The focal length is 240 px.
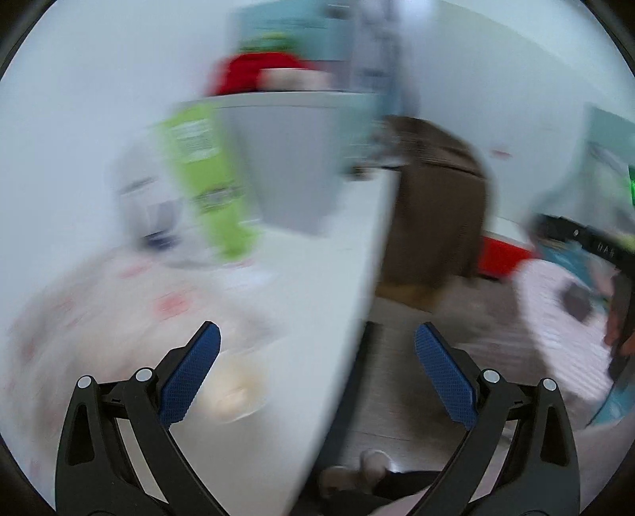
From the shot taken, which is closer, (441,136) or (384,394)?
(384,394)

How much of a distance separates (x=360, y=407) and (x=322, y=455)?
0.979 feet

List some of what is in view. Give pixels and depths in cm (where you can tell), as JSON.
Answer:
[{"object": "green carton", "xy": [206, 179]}, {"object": "white table", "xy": [317, 278], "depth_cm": 53.9}, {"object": "small pale round dish", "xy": [234, 391]}]

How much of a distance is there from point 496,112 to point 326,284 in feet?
5.752

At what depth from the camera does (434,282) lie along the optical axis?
4.129ft

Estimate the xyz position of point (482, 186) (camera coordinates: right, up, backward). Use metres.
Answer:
(0.744, 0.309, -0.884)

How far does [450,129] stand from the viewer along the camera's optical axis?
138.0cm

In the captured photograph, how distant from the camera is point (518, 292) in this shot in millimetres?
581

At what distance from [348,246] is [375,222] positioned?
150mm

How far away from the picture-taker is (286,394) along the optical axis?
35.7 centimetres

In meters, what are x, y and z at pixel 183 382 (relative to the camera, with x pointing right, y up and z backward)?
(-0.051, -0.048, -0.072)

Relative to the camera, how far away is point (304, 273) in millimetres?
552

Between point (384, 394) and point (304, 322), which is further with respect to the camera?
point (384, 394)

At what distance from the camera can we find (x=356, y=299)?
0.500 meters

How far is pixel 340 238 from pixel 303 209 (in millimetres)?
125

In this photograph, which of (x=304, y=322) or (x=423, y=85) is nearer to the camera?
(x=304, y=322)

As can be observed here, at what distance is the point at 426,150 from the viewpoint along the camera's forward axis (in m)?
1.035

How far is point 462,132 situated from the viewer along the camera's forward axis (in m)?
1.352
